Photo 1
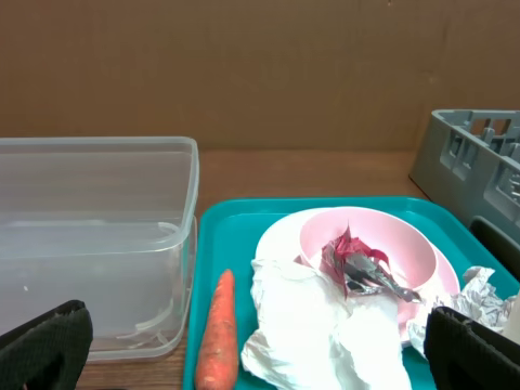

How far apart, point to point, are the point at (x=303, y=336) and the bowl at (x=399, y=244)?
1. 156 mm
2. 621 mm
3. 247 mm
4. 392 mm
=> 1. 156 mm
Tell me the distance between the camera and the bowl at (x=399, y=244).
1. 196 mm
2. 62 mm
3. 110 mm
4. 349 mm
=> 4. 349 mm
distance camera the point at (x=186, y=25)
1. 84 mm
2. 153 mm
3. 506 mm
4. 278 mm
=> 3. 506 mm
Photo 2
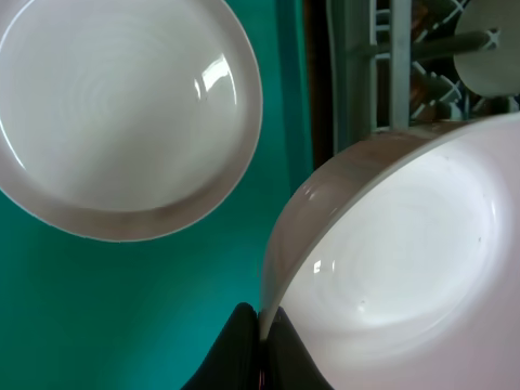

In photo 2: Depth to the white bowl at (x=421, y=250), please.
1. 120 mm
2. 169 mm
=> 1. 120 mm
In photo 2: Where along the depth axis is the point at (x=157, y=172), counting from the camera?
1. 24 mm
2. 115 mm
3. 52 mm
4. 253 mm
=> 4. 253 mm
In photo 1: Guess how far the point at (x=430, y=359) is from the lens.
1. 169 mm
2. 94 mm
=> 2. 94 mm
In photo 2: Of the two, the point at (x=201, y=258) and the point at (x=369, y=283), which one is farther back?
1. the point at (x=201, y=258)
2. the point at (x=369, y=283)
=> 1. the point at (x=201, y=258)
